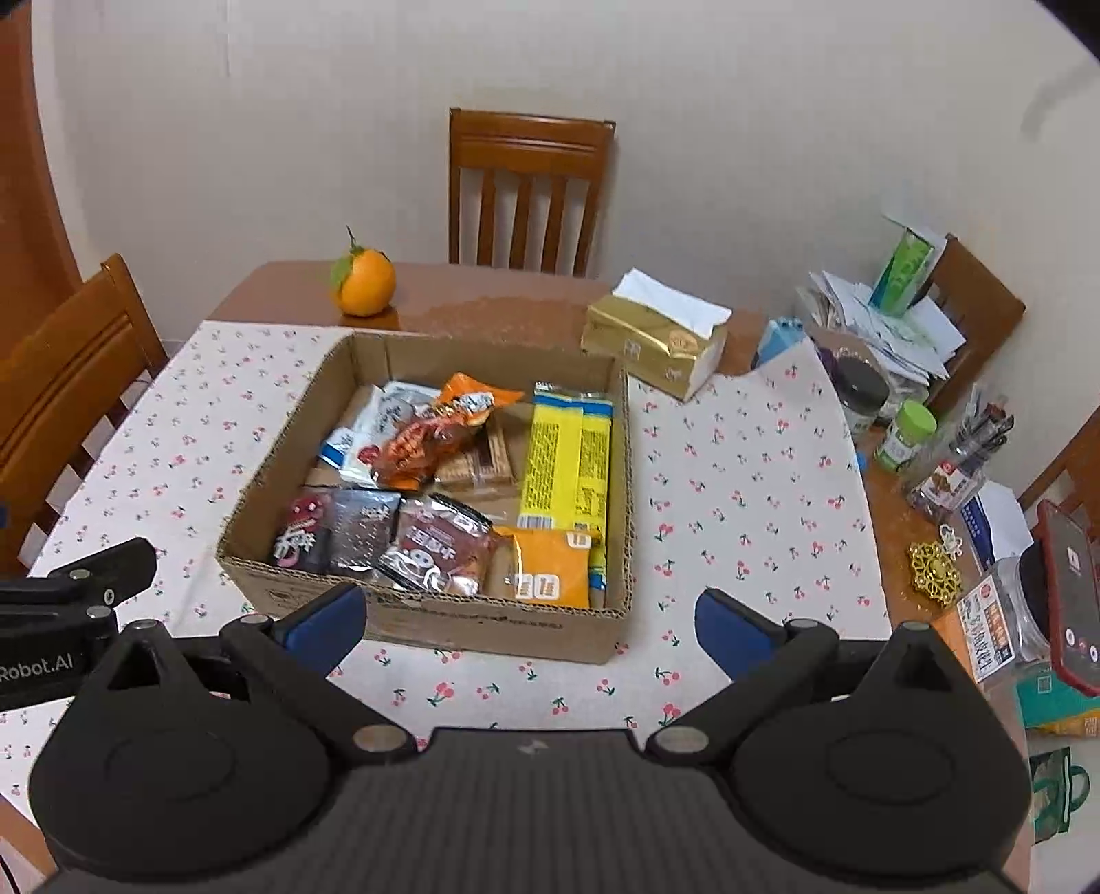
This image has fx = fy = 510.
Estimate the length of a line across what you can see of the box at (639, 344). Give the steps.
Actual size: about 14.8 cm
Endpoints: (584, 330), (717, 365)
Size in pixels = sqrt((717 - 584)^2 + (365 - 330)^2) = 138 px
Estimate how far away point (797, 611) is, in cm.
35.9
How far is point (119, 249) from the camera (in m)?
1.27
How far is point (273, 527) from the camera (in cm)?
33.7
